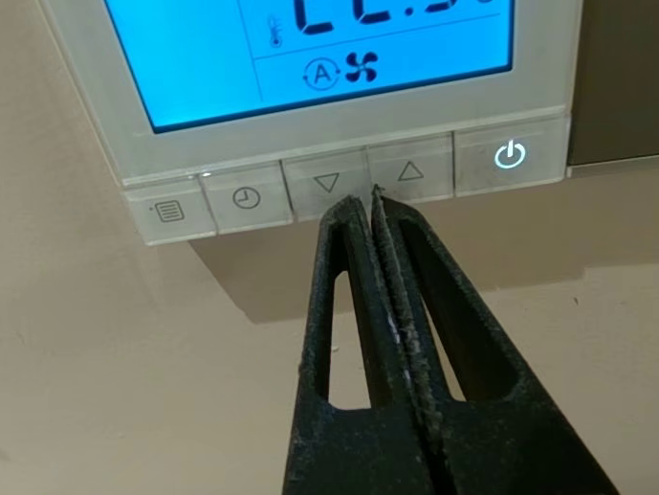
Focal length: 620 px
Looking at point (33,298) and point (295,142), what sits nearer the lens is point (295,142).
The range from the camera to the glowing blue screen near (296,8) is 0.10 m.
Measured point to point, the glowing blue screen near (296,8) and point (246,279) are 0.07 m apart.
